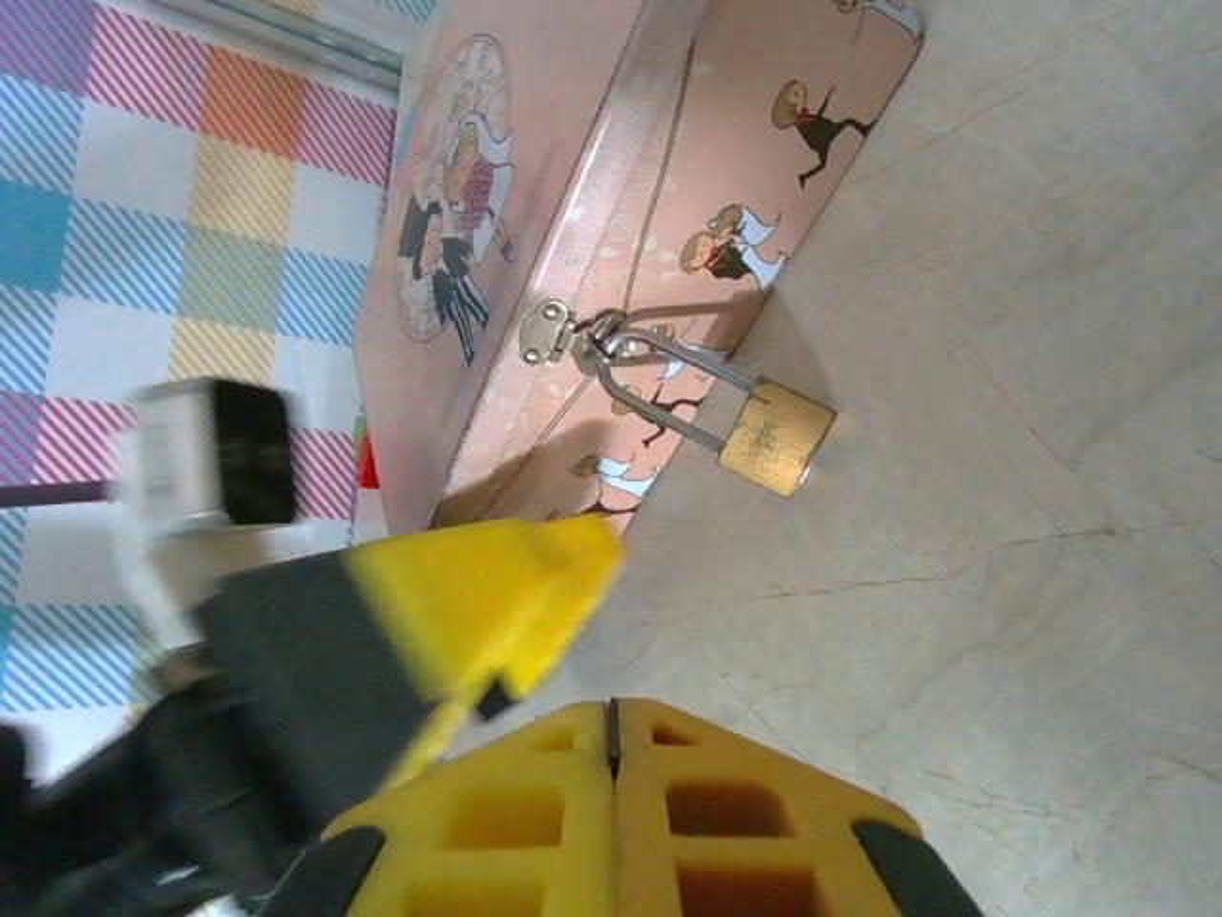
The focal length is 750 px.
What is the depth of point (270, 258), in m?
0.727
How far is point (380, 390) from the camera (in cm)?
33.9
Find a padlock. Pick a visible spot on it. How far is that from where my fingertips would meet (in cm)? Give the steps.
Where the fingertips would meet: pixel (614, 744), depth ≈ 9.3 cm
Padlock: pixel (774, 440), depth ≈ 22.1 cm
Ahead = object depth − fingertip depth = 22.1 − 9.3 = 12.8 cm
Right of the fingertips ≈ 4.9 cm
Down from the fingertips ≈ -4.1 cm
Total distance = √(ahead² + right² + down²) = √(12.8² + 4.9² + (-4.1)²) = 14.3 cm
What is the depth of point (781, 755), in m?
0.076
